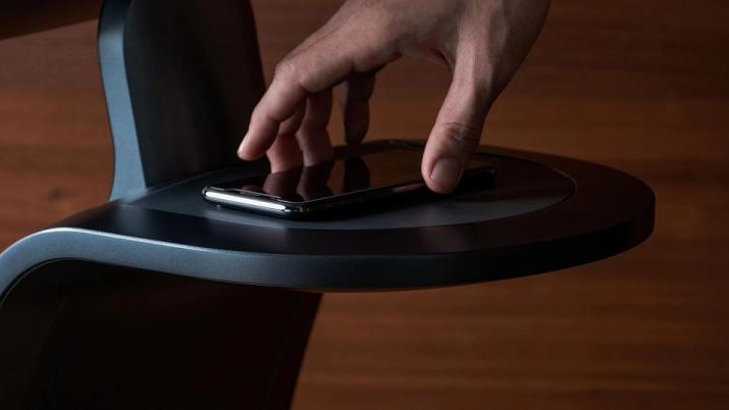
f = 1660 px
Input: What's the depth of the smartphone seen at (337, 186) in this frame?
Output: Depth: 28.4in.
Input: For this image, is pixel (123, 111) less than 50in away from the camera?
Output: Yes
Input: How far off is pixel (165, 150) from whoever took this picture?
Output: Looks like 30.7in.
Input: From the camera's point of view, is pixel (197, 106) more than 20in away?
Output: Yes
Input: How far does the camera sit from pixel (332, 215)?
Output: The camera is 27.0in from pixel (332, 215).
Input: How far off is the smartphone seen at (337, 186) from pixel (165, 150)?
Output: 3.9in or so.
Input: what's the real distance pixel (197, 106) to pixel (123, 111)
Output: Looks like 1.5in.
